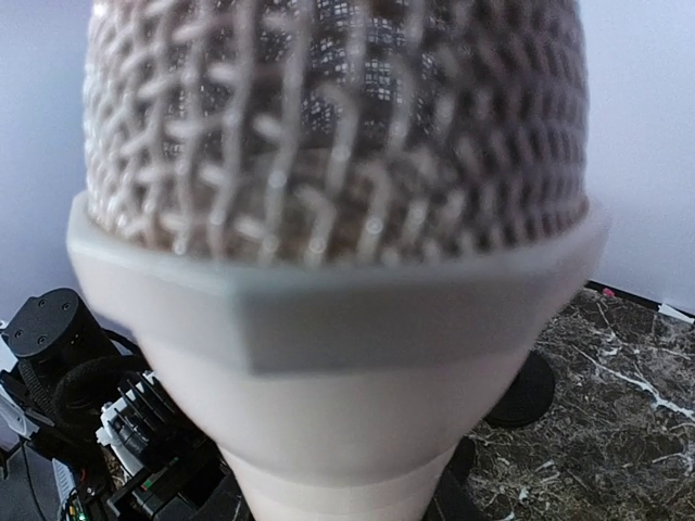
Q1. Which has more distance from the camera: the surface at (542, 116) or the surface at (645, 369)?
A1. The surface at (645, 369), I'd say.

Q2. how far past the surface at (607, 26) is the surface at (57, 157), depth-wise
(in millimetres)
A2. That's about 262 millimeters.

Q3. How far does the surface at (109, 193) lie from the point of view of this shot? (in millimetres)
A3. Its depth is about 45 millimeters.

Q4. I'm wondering how far the surface at (542, 116) is from the surface at (57, 157). (in millimetres)
A4. About 761 millimeters, straight-line.

Q5. In this picture, how far from the camera is the surface at (212, 213)? (in millimetres)
A5. Looks like 41 millimeters.

